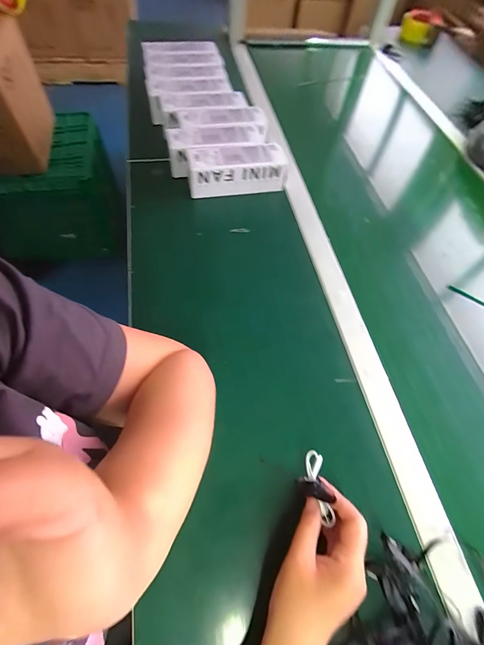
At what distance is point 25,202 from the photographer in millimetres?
1145

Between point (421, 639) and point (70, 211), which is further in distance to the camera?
point (70, 211)

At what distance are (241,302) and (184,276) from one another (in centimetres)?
11.8

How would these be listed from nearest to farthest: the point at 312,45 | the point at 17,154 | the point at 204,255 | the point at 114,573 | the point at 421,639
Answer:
the point at 114,573
the point at 421,639
the point at 204,255
the point at 312,45
the point at 17,154

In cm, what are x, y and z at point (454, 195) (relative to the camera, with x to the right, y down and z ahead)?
(52.0, -31.2, 75.3)

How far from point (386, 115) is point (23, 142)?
4.531 feet

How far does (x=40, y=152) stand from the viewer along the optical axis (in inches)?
44.08

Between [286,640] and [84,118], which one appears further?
[84,118]

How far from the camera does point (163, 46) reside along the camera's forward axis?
731mm

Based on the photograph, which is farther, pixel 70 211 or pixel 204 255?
pixel 70 211

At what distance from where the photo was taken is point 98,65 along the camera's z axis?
6.677ft

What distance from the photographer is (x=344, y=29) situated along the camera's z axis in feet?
6.83

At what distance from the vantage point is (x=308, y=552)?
0.27 m

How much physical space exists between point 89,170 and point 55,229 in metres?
0.31

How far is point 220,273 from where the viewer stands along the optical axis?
563 millimetres

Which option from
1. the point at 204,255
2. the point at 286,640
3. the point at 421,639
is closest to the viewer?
the point at 286,640

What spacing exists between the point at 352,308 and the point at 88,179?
3.575 ft

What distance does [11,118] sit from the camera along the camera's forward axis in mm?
1003

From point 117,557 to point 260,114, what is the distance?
70.3cm

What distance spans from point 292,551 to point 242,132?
25.95 inches

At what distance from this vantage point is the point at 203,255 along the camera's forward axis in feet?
1.82

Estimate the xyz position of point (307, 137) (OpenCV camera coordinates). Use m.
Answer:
(0.275, -0.783, 1.301)

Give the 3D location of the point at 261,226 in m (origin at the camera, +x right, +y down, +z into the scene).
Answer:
(0.033, -0.167, 0.536)
